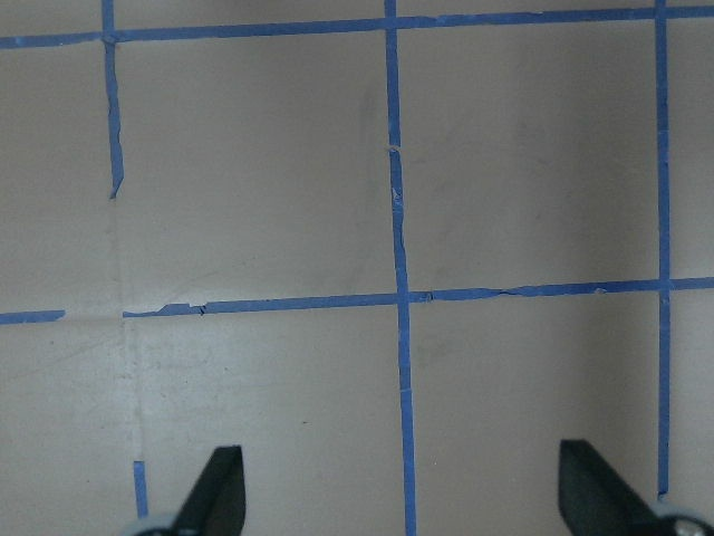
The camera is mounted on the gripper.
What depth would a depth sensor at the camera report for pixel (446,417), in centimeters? That's 47.5 cm.
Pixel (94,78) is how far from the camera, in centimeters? The camera is 44.5 cm from pixel (94,78).
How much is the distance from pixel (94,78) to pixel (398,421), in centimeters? 40.6 cm
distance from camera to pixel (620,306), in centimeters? 47.1 cm.
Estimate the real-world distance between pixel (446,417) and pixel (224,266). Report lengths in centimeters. Approximately 24.4 cm.
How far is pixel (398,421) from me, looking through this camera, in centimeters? 47.5 cm or so.
